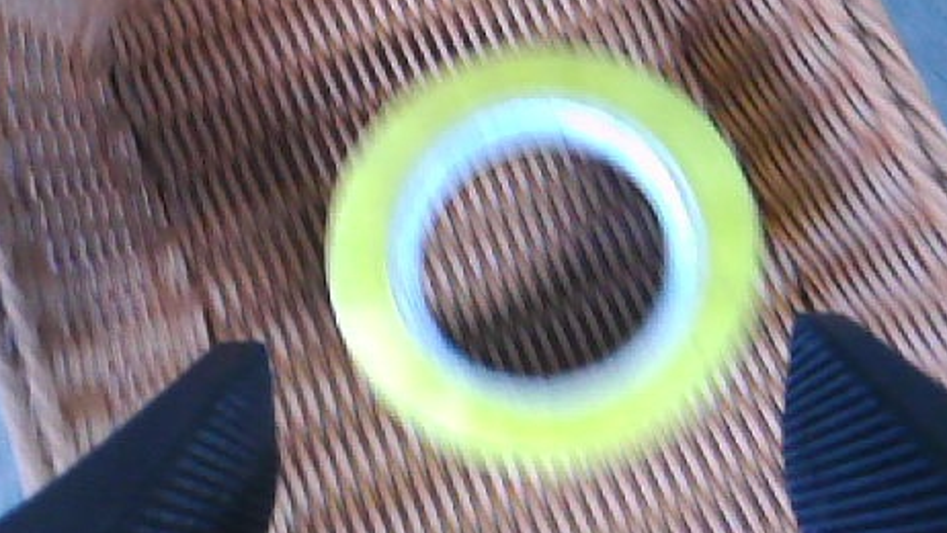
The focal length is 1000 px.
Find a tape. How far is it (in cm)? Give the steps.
Position in the image: (515, 103)
Edge pixels: (326, 259), (759, 259)
Size in pixels = 759 - 326 = 433 px
Real size ≈ 11.6 cm
Depth = focal length × real size / size in pixels = 1000 × 11.6 / 433 = 26.8 cm
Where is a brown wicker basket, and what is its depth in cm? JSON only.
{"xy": [165, 1], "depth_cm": 33.5}
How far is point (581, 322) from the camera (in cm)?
31.5
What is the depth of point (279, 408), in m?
0.309
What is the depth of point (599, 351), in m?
0.313
